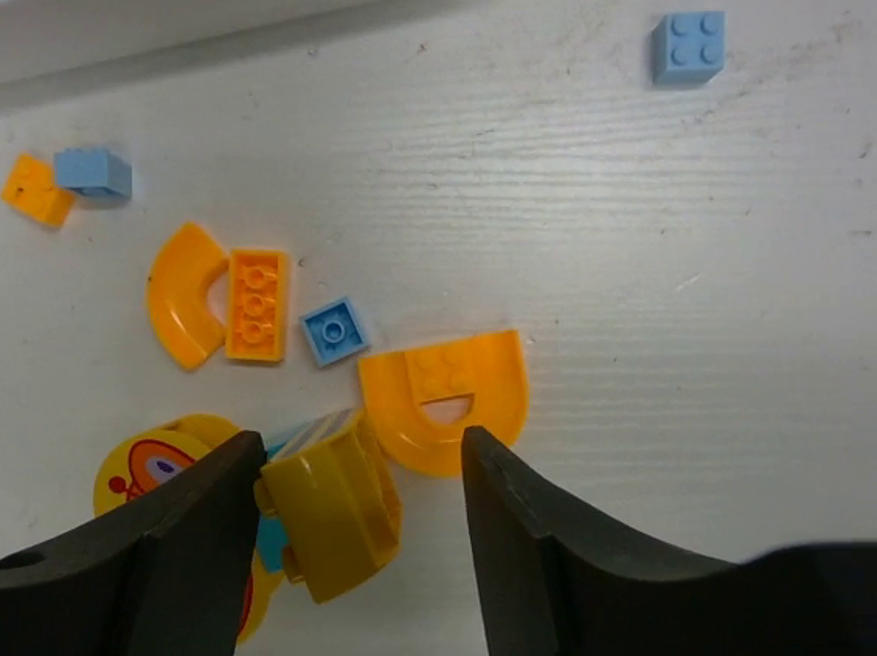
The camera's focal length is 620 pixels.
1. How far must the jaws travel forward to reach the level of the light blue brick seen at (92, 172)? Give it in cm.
approximately 7.3 cm
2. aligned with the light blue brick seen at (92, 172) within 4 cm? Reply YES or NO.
NO
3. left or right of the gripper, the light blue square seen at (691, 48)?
right
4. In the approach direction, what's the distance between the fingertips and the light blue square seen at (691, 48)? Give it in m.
approximately 0.096 m
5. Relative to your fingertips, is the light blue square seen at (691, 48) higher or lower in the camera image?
higher
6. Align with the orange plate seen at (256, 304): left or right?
left
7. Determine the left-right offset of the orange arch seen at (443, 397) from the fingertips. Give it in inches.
right 0.9 in
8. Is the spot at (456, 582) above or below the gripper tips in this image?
below
